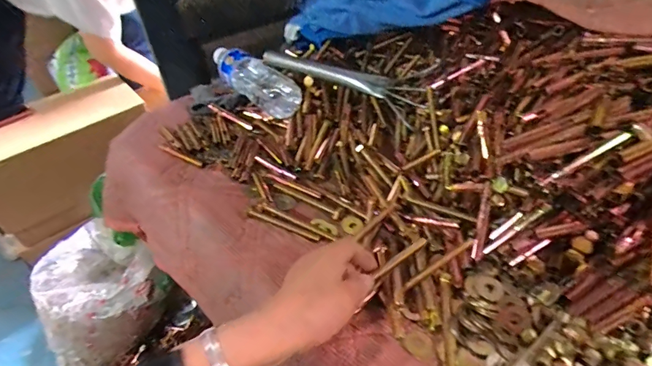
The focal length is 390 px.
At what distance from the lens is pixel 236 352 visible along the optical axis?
10.86 inches

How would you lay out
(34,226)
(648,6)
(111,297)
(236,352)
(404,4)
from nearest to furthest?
(236,352) < (648,6) < (404,4) < (111,297) < (34,226)

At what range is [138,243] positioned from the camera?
783mm

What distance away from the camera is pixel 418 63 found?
612 mm

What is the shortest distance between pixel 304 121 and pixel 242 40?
15.76 inches

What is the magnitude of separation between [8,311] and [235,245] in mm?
846

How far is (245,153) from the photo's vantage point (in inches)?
22.18

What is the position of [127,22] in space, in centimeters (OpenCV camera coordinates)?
(-54.3, -44.0, 106.5)

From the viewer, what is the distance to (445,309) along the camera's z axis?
374 mm

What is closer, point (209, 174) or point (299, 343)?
point (299, 343)

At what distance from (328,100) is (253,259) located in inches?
11.79

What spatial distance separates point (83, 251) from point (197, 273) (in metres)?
0.547

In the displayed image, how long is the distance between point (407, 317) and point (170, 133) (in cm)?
46.0

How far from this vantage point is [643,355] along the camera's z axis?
0.292m

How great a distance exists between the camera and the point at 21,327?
88.2 cm

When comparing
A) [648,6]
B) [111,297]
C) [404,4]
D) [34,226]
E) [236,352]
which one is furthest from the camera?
[34,226]

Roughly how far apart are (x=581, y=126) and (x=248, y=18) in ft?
2.362

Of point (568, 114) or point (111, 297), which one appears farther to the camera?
point (111, 297)

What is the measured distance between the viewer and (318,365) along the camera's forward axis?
0.349 meters

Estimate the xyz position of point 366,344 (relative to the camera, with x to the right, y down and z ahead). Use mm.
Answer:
(36, 144, 346)

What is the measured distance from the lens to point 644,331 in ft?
1.033

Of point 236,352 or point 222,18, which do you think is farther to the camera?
point 222,18

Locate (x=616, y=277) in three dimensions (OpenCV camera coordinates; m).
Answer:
(0.256, 0.084, 0.343)
